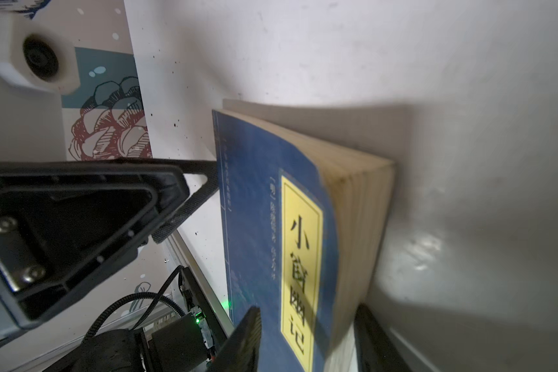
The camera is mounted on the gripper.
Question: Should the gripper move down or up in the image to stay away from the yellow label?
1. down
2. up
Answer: 1. down

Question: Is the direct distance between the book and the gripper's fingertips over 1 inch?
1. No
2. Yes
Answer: 2. Yes

